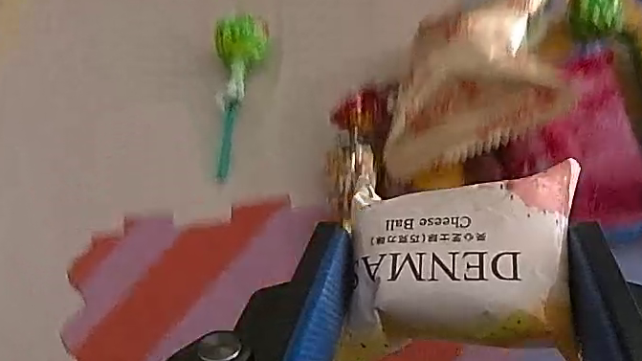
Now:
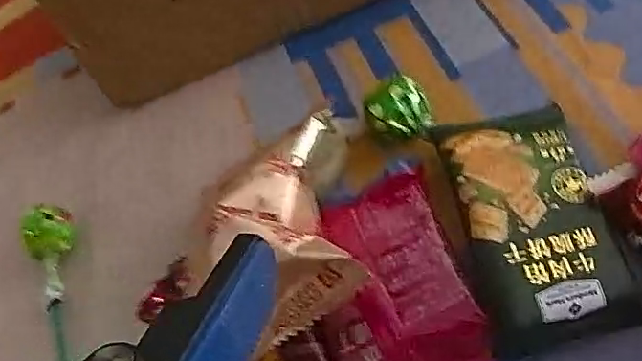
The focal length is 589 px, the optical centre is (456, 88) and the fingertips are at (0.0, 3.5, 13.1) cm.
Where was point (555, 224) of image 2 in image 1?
out of view
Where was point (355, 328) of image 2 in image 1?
[539, 158]
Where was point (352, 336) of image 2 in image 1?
[535, 164]
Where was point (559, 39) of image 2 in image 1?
out of view
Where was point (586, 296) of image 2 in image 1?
out of view
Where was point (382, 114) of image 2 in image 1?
[587, 6]
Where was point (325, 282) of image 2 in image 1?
[539, 103]
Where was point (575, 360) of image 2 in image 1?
out of view
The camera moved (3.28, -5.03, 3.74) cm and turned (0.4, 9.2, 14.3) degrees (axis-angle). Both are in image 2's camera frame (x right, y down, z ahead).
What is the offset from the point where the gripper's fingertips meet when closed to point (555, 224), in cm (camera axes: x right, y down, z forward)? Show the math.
In image 1: out of view, so can't triangulate
Depth by eye ≈ 18.1 cm
Right of the camera = (x - centre x) × depth / focal length = (555 - 456) × 18.1 / 589 = 3.0 cm
Down from the camera = (y - centre y) × depth / focal length = (224 - 88) × 18.1 / 589 = 4.2 cm
Offset = (right, down, depth) - fingertips = (3.0, 4.2, 18.1) - (0.0, 3.5, 13.1) = (3.0, 0.7, 5.0) cm
Would the fingertips close on that exact spot? no
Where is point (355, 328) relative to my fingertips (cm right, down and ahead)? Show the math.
In image 1: (539, 158)
Lens distortion: too large to triangulate
Depth by eye ≈ 16.9 cm
Right of the camera ≈ -3.1 cm
Down from the camera ≈ 7.4 cm
Offset = (right, down, depth) - fingertips = (-3.1, 7.4, 16.9) - (0.0, 3.5, 13.1) = (-3.1, 3.9, 3.8) cm
Would the fingertips close on that exact spot? no
